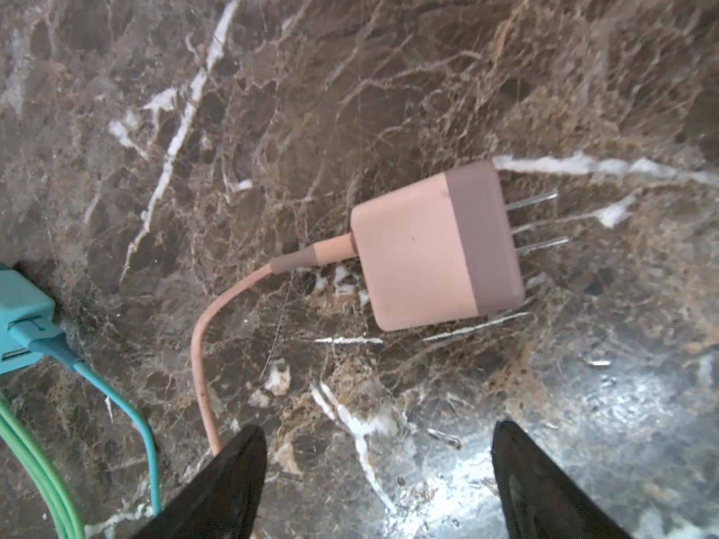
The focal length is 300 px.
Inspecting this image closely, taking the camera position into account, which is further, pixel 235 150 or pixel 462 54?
pixel 235 150

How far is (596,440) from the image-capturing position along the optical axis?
102mm

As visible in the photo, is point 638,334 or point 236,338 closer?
point 638,334

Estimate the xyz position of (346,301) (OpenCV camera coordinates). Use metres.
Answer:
(-0.005, 0.012, 0.127)

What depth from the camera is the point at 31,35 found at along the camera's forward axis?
167 millimetres

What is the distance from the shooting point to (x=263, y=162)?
0.13 meters

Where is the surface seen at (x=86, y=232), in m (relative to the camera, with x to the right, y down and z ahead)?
(-0.143, -0.018, 0.170)

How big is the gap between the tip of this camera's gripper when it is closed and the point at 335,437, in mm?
48

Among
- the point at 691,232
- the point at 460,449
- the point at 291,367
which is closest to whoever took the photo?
the point at 691,232

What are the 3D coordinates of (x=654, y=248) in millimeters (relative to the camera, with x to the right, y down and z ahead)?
(95, -7, 91)

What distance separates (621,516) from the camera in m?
0.10

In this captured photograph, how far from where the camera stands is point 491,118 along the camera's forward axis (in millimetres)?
102

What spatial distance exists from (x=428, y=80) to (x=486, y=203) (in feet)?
0.18

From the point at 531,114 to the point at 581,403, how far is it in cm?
9.6

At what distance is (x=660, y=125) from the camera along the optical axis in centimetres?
8.7

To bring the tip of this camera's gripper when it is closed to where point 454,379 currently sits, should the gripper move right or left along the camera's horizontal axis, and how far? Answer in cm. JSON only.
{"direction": "right", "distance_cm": 3.1}

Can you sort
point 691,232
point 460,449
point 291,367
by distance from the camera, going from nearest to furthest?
point 691,232 < point 460,449 < point 291,367

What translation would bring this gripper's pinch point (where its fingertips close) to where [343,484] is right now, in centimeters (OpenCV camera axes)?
(-1.3, 4.0, 4.2)

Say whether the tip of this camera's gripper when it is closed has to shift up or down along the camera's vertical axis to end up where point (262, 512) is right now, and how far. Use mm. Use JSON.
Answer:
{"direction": "down", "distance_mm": 62}

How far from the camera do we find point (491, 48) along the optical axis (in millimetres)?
100

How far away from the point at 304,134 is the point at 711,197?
13.9 cm

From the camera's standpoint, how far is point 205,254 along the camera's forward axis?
0.482 ft

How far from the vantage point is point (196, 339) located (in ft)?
0.49

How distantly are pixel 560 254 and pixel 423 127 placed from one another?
6.4cm

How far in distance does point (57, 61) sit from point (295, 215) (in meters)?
0.15

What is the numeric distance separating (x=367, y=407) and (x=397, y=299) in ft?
0.19
